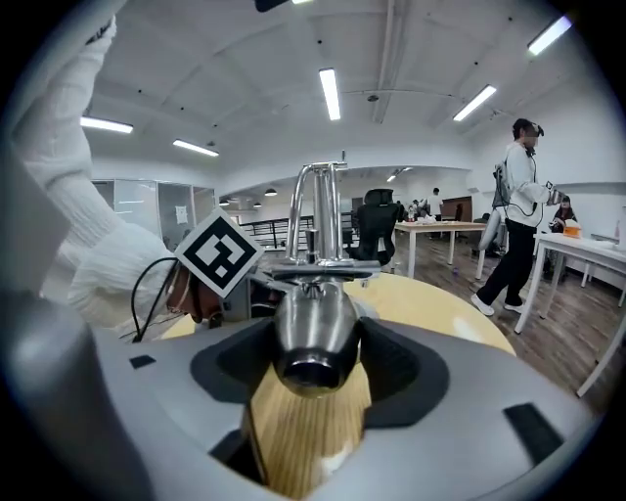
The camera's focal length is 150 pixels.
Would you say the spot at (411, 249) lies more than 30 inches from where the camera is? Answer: Yep.
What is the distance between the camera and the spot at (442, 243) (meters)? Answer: 3.565 meters.
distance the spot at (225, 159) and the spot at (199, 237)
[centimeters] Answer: 585.0 centimeters.
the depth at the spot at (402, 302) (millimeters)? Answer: 272 millimeters.
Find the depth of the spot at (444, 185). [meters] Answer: 3.985 meters.
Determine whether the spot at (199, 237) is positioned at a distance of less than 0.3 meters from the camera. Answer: Yep.
